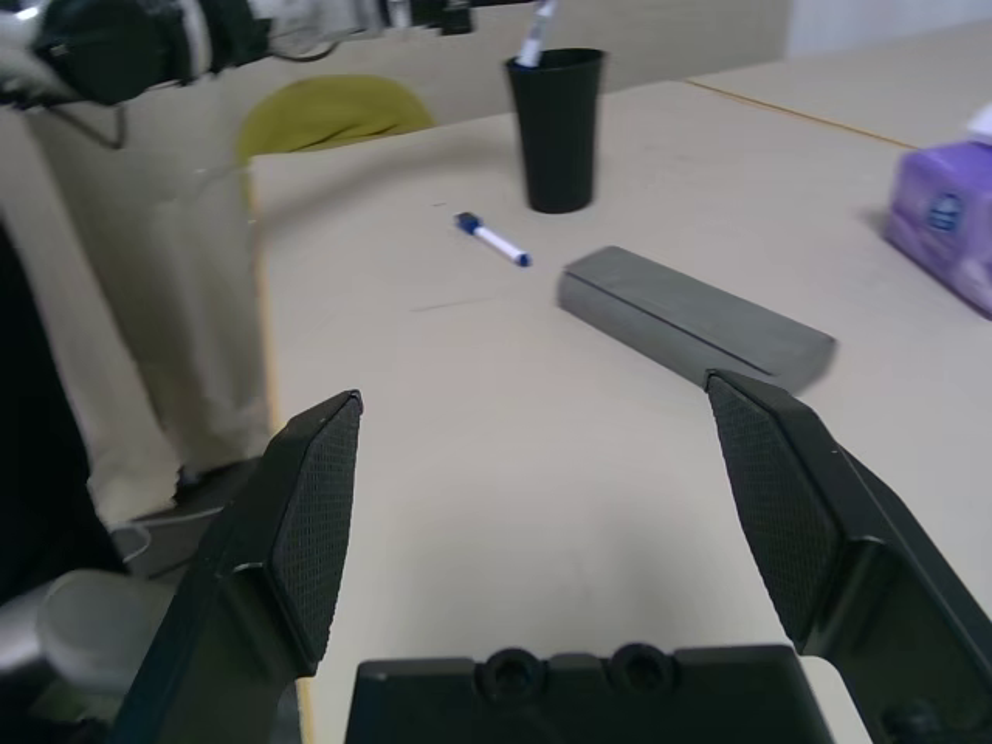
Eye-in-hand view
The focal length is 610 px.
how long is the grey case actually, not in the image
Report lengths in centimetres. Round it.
16 cm
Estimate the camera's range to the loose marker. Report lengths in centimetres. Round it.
49 cm
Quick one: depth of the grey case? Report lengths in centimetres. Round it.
33 cm
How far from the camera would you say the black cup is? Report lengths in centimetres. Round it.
48 cm
